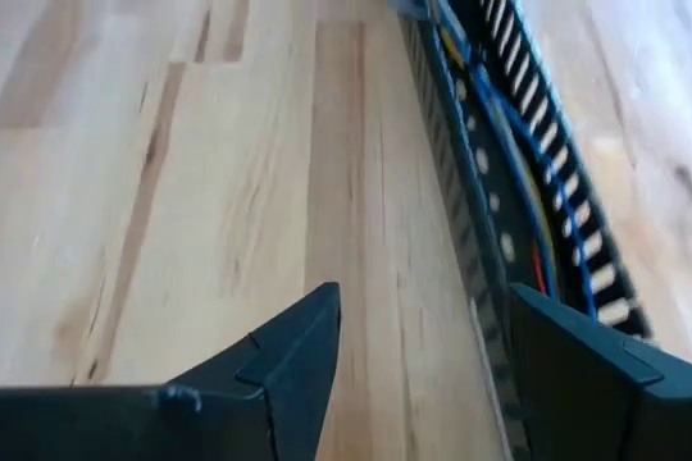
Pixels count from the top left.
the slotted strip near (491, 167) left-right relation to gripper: right
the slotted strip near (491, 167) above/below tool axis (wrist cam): up 1cm
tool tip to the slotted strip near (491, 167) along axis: 12cm
